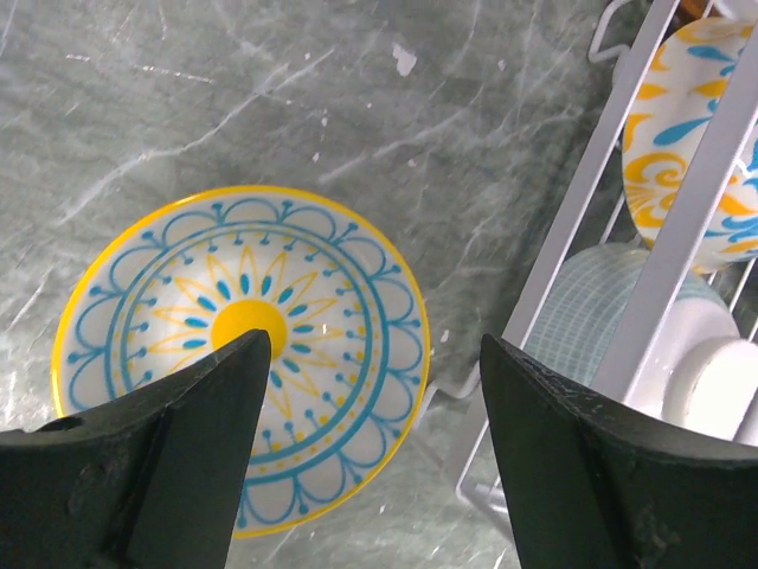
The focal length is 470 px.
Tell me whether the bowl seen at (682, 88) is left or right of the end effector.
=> Confirmed: right.
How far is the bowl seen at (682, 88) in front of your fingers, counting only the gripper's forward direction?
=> The bowl seen at (682, 88) is 106mm ahead.
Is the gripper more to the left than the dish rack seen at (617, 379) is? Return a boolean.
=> true
